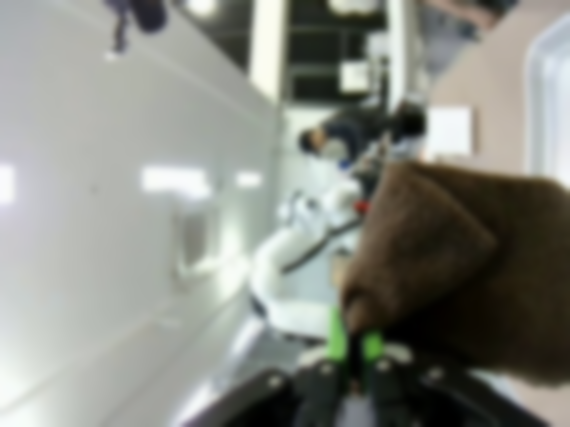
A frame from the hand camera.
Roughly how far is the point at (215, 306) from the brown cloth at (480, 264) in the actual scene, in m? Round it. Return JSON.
{"result_m": 4.1}

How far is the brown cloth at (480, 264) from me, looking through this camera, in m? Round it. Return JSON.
{"result_m": 0.1}

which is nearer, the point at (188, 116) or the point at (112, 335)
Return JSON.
{"result": "point at (112, 335)"}

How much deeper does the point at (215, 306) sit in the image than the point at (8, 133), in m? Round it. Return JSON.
{"result_m": 2.7}

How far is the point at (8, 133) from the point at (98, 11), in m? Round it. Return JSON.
{"result_m": 1.0}

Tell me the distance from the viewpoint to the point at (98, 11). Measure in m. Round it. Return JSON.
{"result_m": 1.7}

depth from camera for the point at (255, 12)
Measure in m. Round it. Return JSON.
{"result_m": 5.5}

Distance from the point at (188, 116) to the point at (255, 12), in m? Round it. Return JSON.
{"result_m": 3.7}

